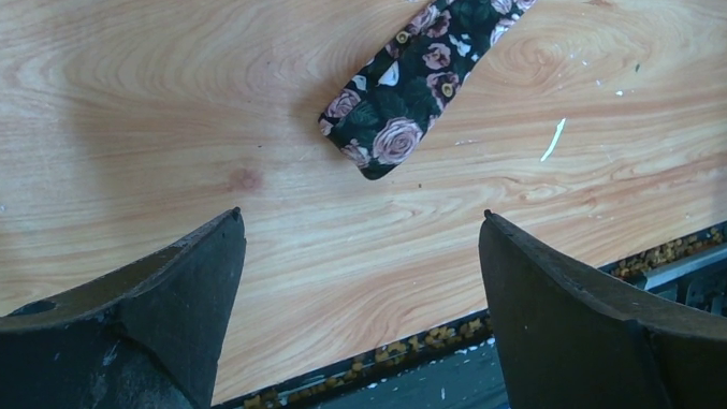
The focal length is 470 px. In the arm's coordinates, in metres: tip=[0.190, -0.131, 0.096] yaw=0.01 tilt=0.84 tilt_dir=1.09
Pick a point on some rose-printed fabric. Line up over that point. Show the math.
Rose-printed fabric: pixel (378, 118)
Going straight down, the gripper lands at: (277, 172)
Gap right in the picture ≈ 0.045 m
Gap up in the picture ≈ 0.027 m
Picture right, in the arm's axes = (cos(yaw), sin(yaw)) = (cos(0.01), sin(0.01)) = (1.000, 0.010)
Picture up, in the arm's axes = (-sin(yaw), cos(yaw)) = (-0.010, 1.000)
Move = gap right × picture right + gap up × picture up = 0.045 × (1.000, 0.010) + 0.027 × (-0.010, 1.000) = (0.045, 0.027) m
Goal = tip + move = (0.190, -0.131) + (0.045, 0.027) = (0.235, -0.104) m
Distance to move = √(0.045² + 0.027²) = 0.052 m
Lined up to begin with (within 0.02 m)? 0.052 ≥ 0.02, so no
